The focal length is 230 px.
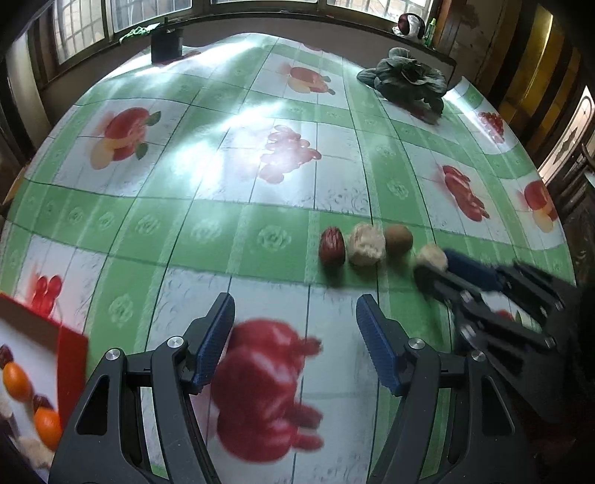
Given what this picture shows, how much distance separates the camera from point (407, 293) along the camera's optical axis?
0.475 ft

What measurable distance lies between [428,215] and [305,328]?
5.94 inches

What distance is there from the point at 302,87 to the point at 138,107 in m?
0.23

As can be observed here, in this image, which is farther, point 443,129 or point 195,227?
point 443,129

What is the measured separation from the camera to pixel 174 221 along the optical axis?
0.16 m

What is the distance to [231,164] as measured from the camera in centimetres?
19.2

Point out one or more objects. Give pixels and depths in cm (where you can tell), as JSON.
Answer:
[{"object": "red box", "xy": [71, 367]}, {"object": "table", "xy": [208, 226], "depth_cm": 15.7}]

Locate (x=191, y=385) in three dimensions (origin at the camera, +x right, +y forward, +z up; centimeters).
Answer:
(-3.5, 6.2, -4.9)

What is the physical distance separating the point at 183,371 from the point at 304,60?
46.8cm

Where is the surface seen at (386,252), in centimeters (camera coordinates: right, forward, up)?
(6.7, 15.9, -0.7)

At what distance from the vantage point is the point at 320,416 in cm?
10.1

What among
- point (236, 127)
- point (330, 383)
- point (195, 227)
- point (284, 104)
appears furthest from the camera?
point (284, 104)

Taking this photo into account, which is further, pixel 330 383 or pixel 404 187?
pixel 404 187

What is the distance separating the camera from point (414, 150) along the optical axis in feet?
0.79

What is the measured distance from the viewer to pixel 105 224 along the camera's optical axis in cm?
14.9

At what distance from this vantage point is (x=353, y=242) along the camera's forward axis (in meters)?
0.15

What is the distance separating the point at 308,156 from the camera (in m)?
0.20

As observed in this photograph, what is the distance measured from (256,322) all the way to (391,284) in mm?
94
